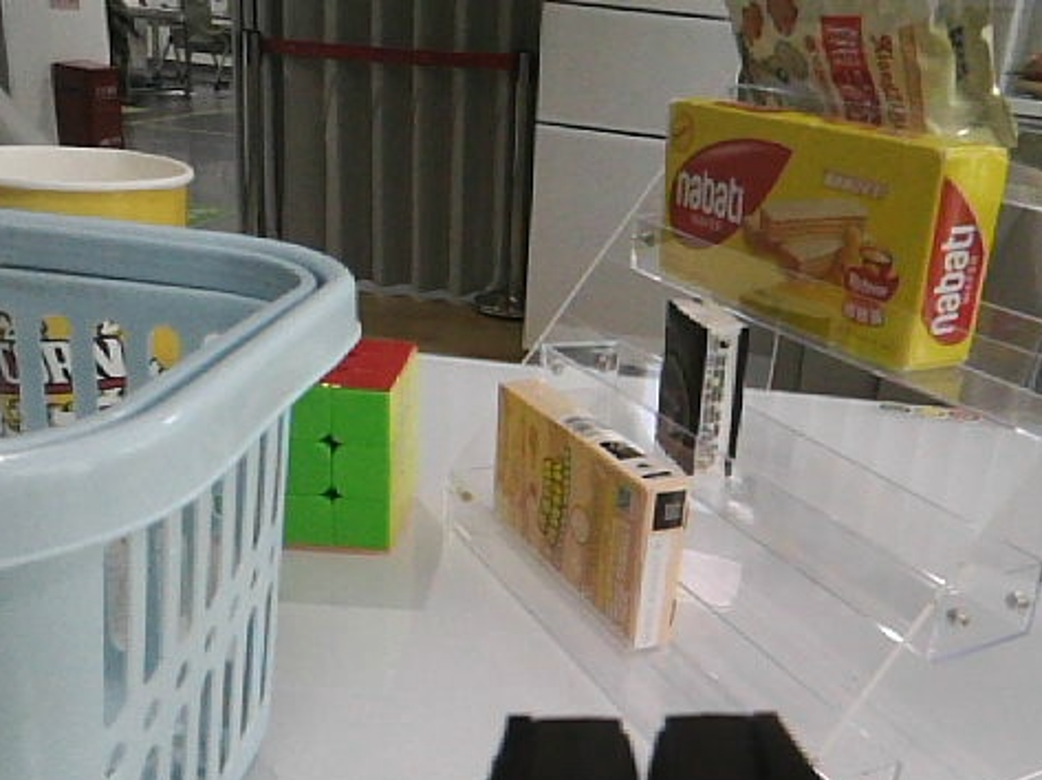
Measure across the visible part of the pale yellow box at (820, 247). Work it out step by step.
Actual span ≈ 9.3 cm
Opposite edges: (806, 333), (843, 120)
Span in pixels = √((843 − 806)² + (333 − 120)²) = 216 px
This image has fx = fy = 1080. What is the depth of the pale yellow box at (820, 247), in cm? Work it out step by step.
Depth = focal length × actual span ÷ span in pixels = 1080 × 9.3 ÷ 216 = 46.5 cm
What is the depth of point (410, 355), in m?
0.59
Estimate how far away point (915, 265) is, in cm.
44.0
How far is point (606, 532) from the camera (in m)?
0.50
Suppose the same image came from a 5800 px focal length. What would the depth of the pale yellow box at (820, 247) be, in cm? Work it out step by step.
Depth = focal length × actual span ÷ span in pixels = 5800 × 9.3 ÷ 216 = 249.7 cm
